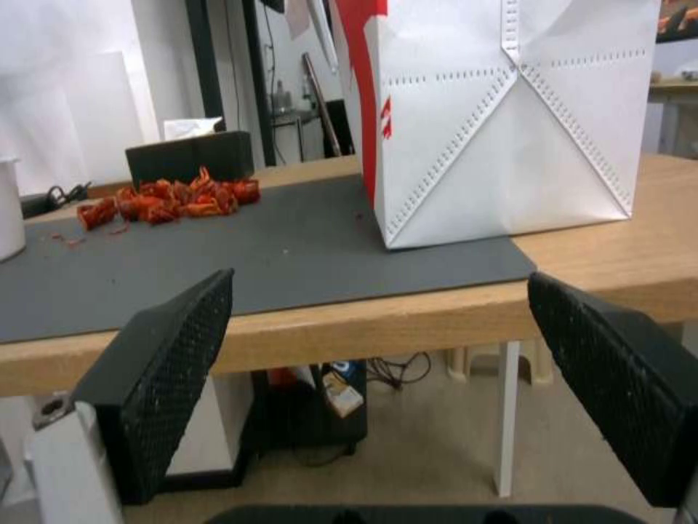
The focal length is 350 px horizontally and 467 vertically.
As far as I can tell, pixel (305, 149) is 2055 millimeters from the camera.
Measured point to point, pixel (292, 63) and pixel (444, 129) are 2536 millimeters apart.
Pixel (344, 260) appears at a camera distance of 293 millimeters.
